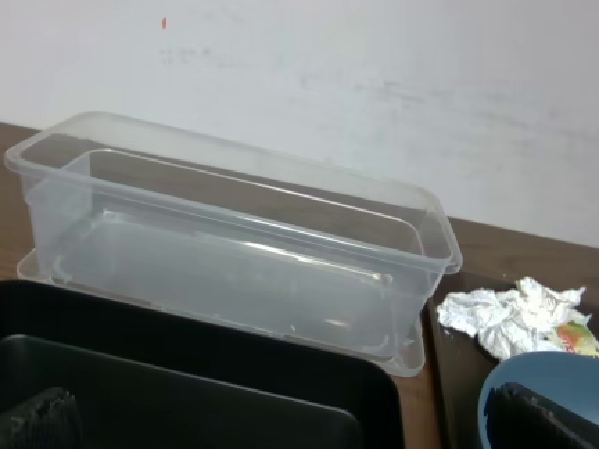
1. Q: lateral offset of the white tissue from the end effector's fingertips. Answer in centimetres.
Right: 21cm
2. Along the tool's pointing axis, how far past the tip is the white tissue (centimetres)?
26cm
